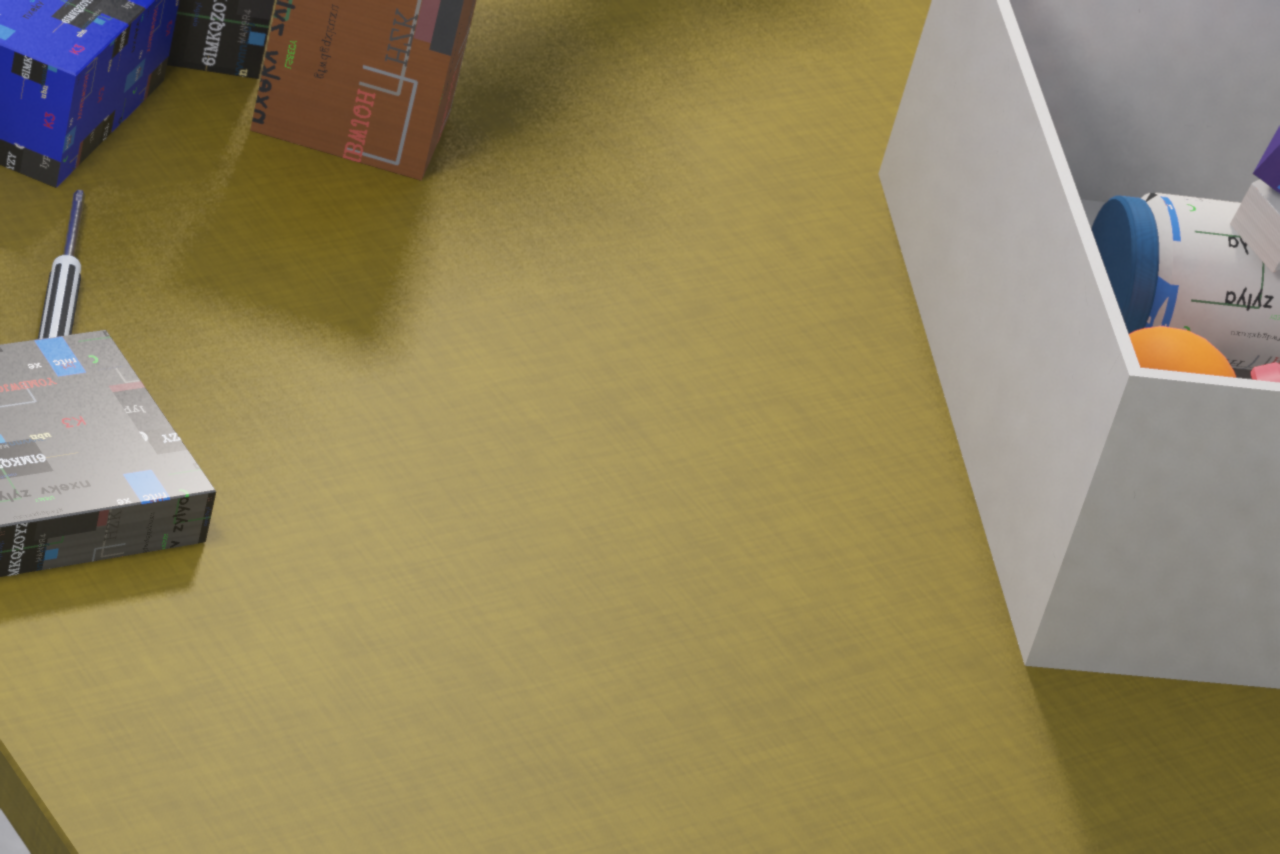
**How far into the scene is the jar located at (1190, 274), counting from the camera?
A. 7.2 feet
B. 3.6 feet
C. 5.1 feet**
A

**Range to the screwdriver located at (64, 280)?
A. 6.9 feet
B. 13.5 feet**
A

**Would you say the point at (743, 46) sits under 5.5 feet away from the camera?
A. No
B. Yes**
A

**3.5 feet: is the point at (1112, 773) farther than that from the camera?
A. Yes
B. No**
A

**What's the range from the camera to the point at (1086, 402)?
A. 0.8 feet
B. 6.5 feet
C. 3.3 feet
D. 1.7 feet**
B

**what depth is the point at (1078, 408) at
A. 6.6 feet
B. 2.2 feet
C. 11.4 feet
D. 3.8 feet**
A

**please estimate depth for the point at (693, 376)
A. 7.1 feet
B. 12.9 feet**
A

